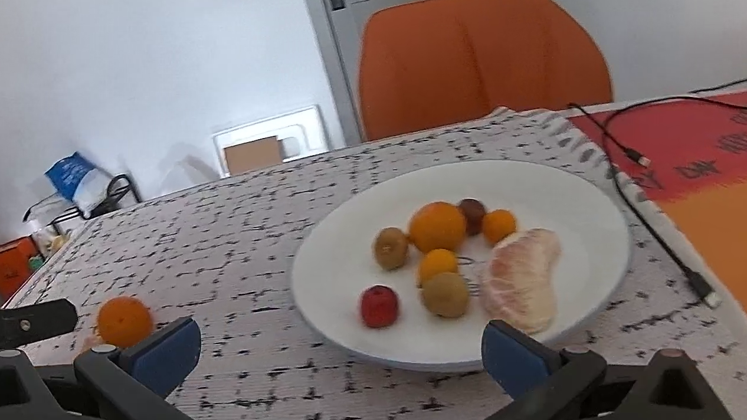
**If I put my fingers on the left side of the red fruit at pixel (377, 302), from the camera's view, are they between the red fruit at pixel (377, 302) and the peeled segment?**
no

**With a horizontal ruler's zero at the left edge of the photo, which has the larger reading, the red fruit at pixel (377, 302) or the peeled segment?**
the peeled segment

